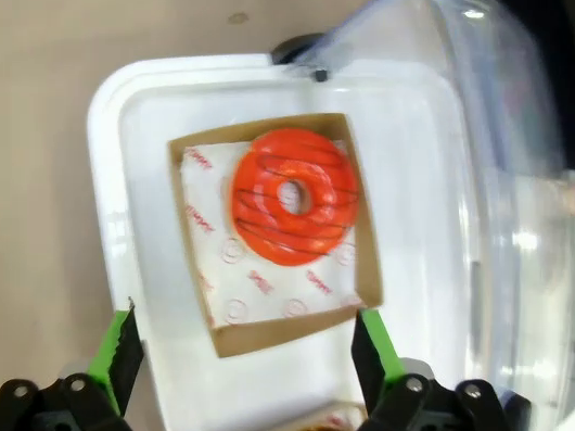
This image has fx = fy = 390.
Compared to 0.2 m, is the red-glazed donut at (298, 156) wider? Reply YES or NO.
NO
Range to the red-glazed donut at (298, 156)? Answer in a sentence.
The z-distance from the camera to the red-glazed donut at (298, 156) is 0.249 m.
So how far away from us is the brown box at (235, 339) in this picture? Answer in a sentence.
In camera coordinates, the brown box at (235, 339) has a depth of 0.257 m.
